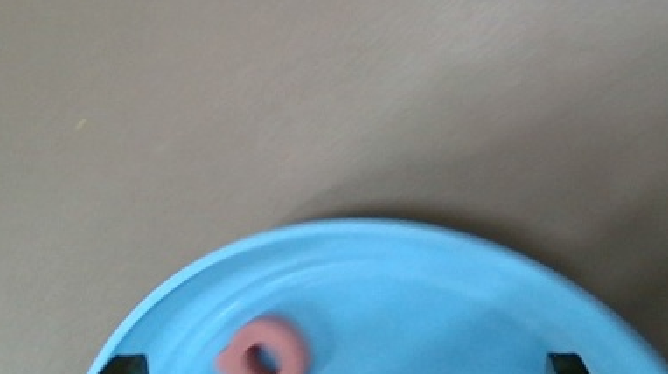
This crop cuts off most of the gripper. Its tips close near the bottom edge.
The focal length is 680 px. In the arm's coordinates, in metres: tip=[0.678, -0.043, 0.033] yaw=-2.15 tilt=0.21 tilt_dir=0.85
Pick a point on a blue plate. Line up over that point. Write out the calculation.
Blue plate: pixel (431, 324)
Going straight down, the gripper lands at: (380, 319)
Offset right in the image ~ 0.015 m
Offset up in the image ~ -0.001 m
Image right, in the arm's axes = (cos(yaw), sin(yaw)) = (cos(-2.15), sin(-2.15)) = (-0.547, -0.837)
Image up, in the arm's axes = (-sin(yaw), cos(yaw)) = (0.837, -0.547)
Move = offset right * image right + offset up * image up = 0.015 * (-0.547, -0.837) + (-0.001) * (0.837, -0.547) = (-0.009, -0.012) m
Goal = tip + move = (0.678, -0.043) + (-0.009, -0.012) = (0.669, -0.055) m
Length of the move = sqrt((-0.009)**2 + (-0.012)**2) = 0.015 m
Lined up to begin with (within 0.02 m)? 0.015 < 0.02, so yes
